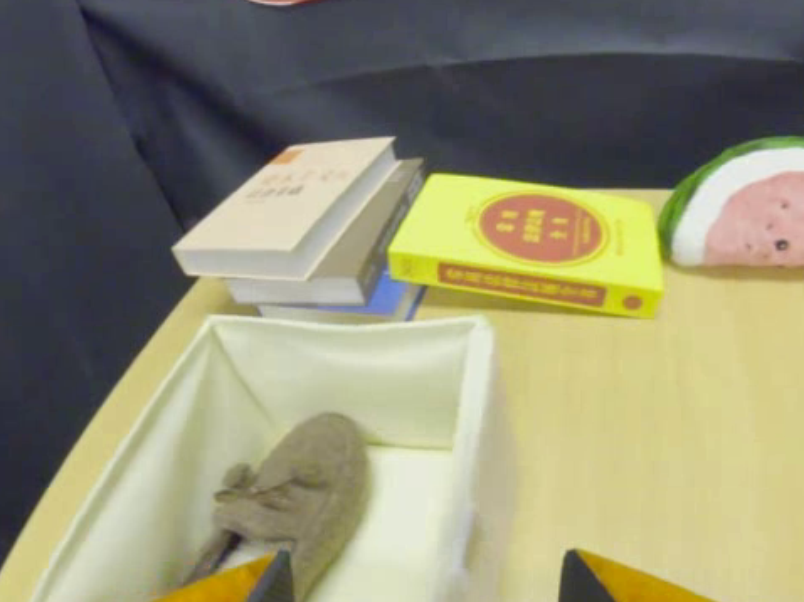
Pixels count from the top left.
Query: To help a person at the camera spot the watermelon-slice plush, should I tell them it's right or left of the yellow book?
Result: right
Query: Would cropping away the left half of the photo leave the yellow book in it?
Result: yes
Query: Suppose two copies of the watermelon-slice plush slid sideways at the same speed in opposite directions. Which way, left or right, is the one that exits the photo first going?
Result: right
